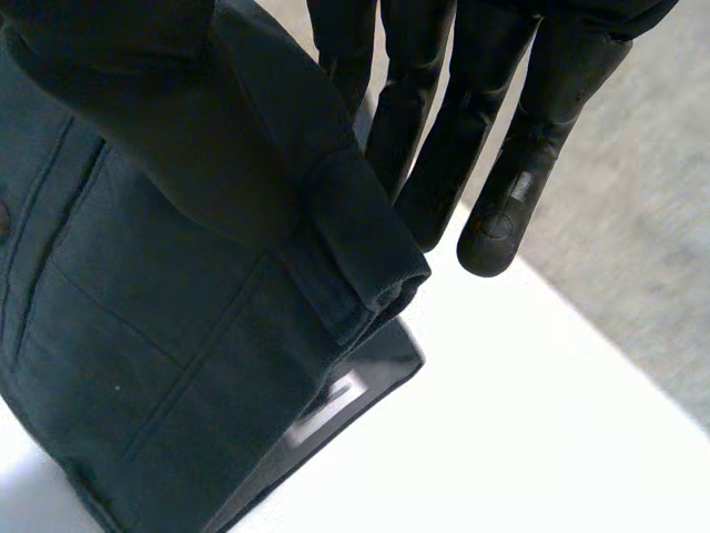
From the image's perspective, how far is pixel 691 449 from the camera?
0.604m

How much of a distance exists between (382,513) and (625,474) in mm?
342

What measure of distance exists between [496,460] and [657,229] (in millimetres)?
409

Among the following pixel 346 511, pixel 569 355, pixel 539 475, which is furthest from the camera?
pixel 569 355

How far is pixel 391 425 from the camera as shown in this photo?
0.418 meters

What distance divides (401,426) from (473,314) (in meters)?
0.196

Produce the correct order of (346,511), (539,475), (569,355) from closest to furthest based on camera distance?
(346,511), (539,475), (569,355)

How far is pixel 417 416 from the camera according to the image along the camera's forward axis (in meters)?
0.437

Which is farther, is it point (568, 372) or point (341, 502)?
point (568, 372)

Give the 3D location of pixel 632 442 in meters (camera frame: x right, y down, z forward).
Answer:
(0.365, 0.233, 0.561)

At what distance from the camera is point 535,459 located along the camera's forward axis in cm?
47.7

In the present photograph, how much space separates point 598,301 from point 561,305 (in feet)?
0.185

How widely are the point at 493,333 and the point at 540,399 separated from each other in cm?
9.6

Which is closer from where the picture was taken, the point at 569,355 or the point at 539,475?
the point at 539,475

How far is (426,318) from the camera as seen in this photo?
20.35 inches

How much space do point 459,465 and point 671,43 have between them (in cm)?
57.9

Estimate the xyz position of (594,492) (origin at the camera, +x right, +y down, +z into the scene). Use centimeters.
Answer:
(27.2, 25.7, 48.5)

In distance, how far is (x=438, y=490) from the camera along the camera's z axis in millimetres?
405

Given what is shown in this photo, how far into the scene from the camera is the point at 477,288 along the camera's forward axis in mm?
593

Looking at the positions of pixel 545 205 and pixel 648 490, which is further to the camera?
pixel 545 205

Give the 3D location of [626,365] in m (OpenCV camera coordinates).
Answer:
(0.417, 0.156, 0.656)

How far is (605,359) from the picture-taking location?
64.4 centimetres

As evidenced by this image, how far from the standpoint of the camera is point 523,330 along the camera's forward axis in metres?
0.591
